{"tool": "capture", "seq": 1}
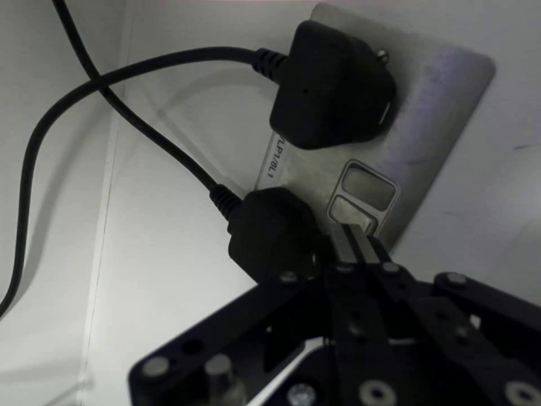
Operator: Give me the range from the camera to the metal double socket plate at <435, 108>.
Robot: About 152 mm.
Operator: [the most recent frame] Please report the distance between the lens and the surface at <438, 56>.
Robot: About 149 mm.
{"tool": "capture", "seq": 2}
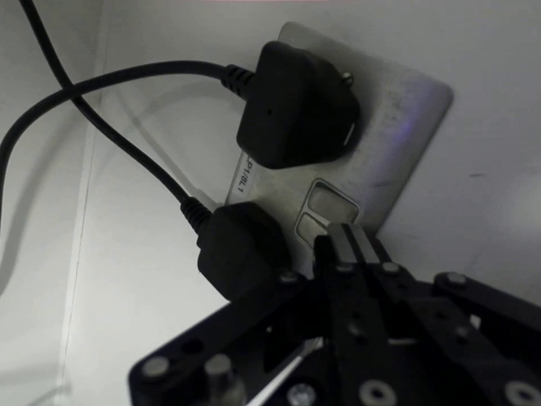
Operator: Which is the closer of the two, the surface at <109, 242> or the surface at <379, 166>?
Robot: The surface at <379, 166>.
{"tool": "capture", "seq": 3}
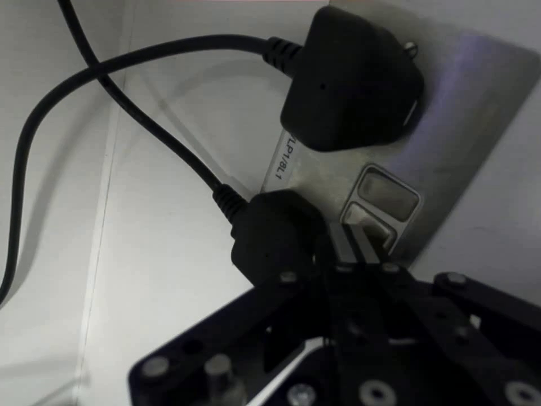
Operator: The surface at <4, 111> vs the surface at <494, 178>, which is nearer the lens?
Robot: The surface at <494, 178>.
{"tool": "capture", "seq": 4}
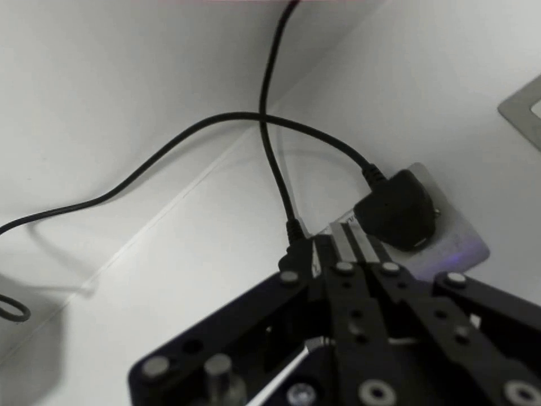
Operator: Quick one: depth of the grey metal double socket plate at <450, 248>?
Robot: About 255 mm.
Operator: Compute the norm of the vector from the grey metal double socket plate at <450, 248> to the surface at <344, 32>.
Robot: About 230 mm.
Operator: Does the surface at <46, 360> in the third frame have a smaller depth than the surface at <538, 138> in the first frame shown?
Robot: No.
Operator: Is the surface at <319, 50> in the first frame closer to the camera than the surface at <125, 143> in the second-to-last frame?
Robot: Yes.
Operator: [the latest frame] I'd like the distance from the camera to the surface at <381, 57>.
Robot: About 342 mm.
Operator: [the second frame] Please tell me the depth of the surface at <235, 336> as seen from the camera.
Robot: About 95 mm.
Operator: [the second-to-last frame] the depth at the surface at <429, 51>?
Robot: About 141 mm.
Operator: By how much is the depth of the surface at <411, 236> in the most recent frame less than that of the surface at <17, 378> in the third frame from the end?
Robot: 151 mm.
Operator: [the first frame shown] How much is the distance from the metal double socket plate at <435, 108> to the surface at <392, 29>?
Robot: About 38 mm.
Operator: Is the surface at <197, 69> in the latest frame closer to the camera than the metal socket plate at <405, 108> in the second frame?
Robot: No.
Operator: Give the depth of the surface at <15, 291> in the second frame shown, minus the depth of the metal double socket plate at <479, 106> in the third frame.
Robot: 220 mm.
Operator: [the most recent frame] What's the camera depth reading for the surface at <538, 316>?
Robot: About 102 mm.
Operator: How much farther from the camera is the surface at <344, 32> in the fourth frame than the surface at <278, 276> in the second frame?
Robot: 245 mm.
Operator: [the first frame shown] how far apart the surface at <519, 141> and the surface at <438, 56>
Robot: About 44 mm.
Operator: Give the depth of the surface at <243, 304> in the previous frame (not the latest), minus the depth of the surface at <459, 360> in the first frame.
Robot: 29 mm.
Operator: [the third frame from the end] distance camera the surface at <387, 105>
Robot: About 154 mm.
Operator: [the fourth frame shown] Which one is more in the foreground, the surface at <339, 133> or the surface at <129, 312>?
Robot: The surface at <339, 133>.
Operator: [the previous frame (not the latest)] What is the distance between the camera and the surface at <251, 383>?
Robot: About 104 mm.
